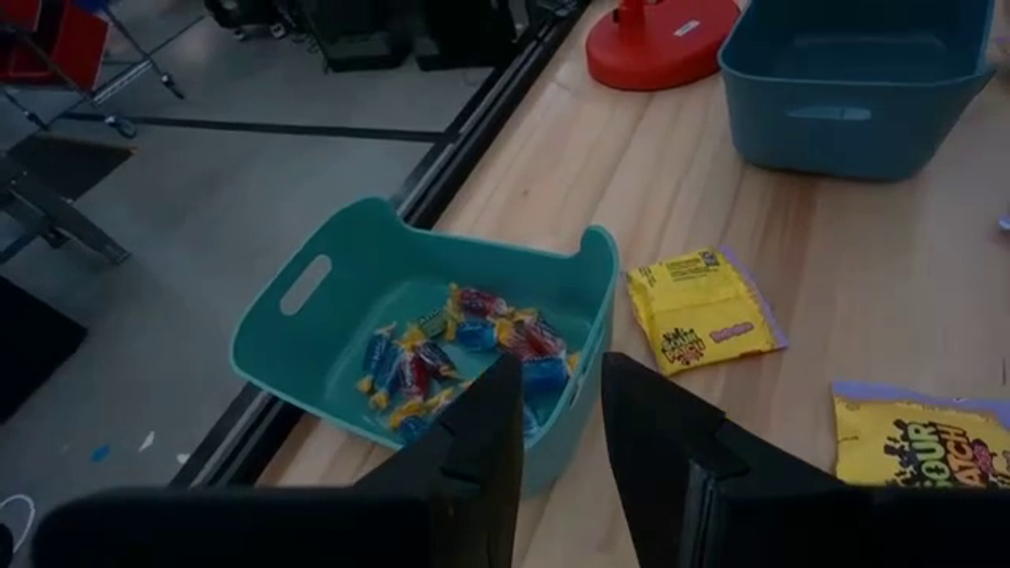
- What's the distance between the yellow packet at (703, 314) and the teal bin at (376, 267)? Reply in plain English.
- It comes to 8.7 inches.
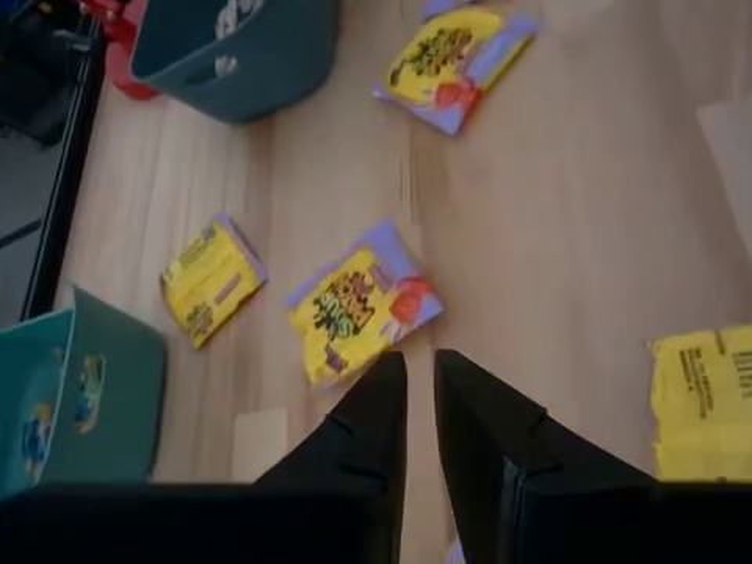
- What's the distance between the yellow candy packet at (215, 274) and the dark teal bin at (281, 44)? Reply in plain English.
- It comes to 6.2 inches.
